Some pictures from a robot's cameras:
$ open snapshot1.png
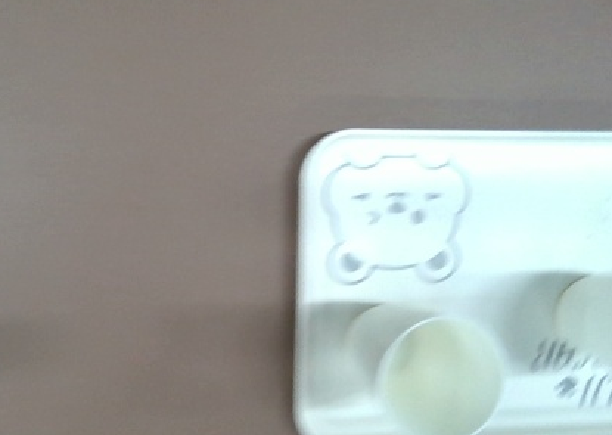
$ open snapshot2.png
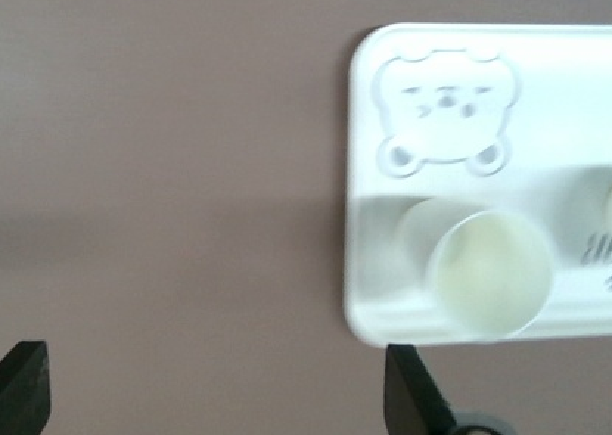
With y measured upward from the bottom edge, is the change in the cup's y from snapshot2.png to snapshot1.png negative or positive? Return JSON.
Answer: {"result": "negative"}
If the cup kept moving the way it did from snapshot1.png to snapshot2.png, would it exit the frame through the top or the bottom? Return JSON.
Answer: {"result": "the top"}
